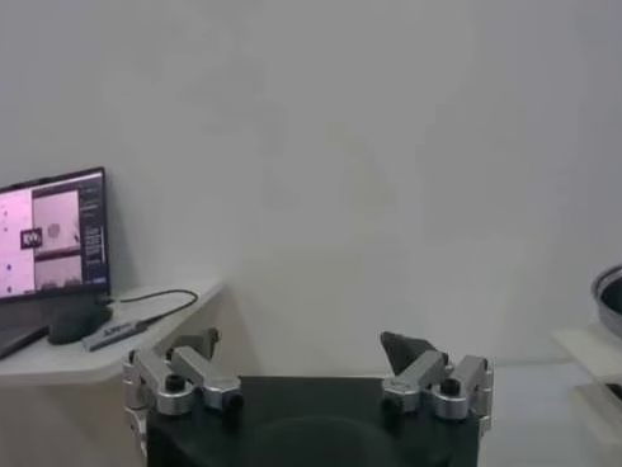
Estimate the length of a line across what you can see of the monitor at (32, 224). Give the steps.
Real size ≈ 23.9 cm
Edges: (28, 183), (39, 295)
Size in pixels = sqrt((39 - 28)^2 + (295 - 183)^2) = 113 px
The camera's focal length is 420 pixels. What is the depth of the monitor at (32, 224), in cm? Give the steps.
Distance from the camera = focal length * real size / size in pixels = 420 * 23.9 / 113 = 88.8 cm
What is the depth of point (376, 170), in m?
0.711
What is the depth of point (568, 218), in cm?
64.5
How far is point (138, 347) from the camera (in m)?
0.530
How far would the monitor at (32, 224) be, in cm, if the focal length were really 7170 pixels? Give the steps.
Distance from the camera = focal length * real size / size in pixels = 7170 * 23.9 / 113 = 1516.5 cm
